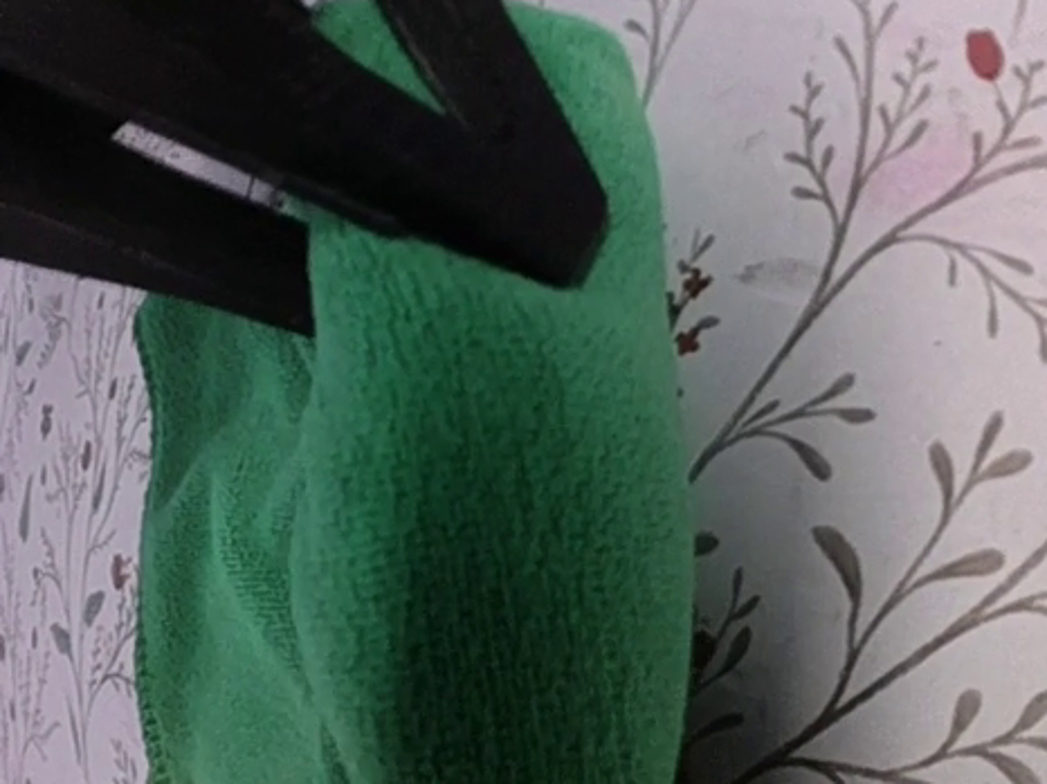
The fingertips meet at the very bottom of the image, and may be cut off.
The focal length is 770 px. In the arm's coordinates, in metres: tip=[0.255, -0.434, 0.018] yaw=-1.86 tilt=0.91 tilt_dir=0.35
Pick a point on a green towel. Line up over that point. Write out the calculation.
Green towel: pixel (419, 582)
Spot straight below the gripper: (586, 727)
Error right in the picture ≈ 0.018 m (measured in the arm's xy plane; from this camera angle, the point appears left of the landing spot)
Error up in the picture ≈ 0.024 m
Picture right, in the arm's axes = (cos(yaw), sin(yaw)) = (cos(-1.86), sin(-1.86)) = (-0.285, -0.958)
Picture up, in the arm's axes = (-sin(yaw), cos(yaw)) = (0.958, -0.285)
Move = error right · picture right + error up · picture up = 0.018 · (-0.285, -0.958) + 0.024 · (0.958, -0.285) = (0.018, -0.024) m
New position = tip + move = (0.255, -0.434) + (0.018, -0.024) = (0.273, -0.458) m
Length of the move = √(0.018² + (-0.024)²) = 0.030 m
Already lined up (within 0.02 m)? 0.030 ≥ 0.02, so no
